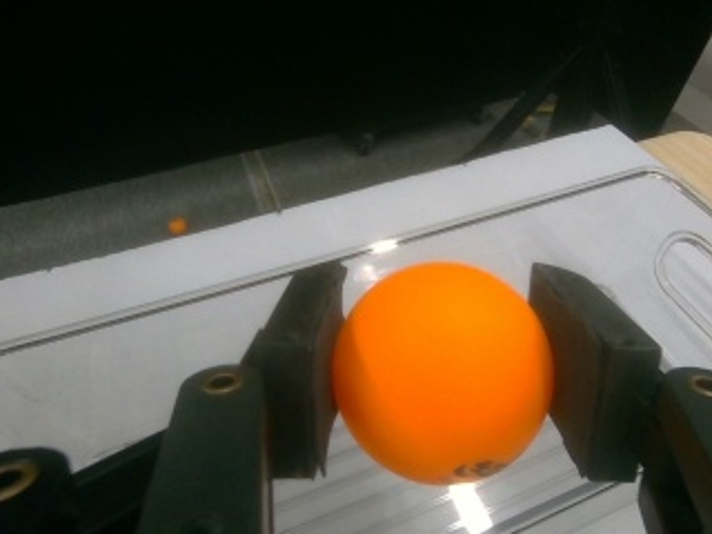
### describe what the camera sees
A dark two-fingered gripper is holding an orange ball above a clear plastic tray on a white surface, with a grey floor and a dark area behind.

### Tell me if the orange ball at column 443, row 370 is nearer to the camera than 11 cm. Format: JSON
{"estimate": true}

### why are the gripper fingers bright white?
They aren't, they're dark.

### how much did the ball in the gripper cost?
Can't tell the price from a photo.

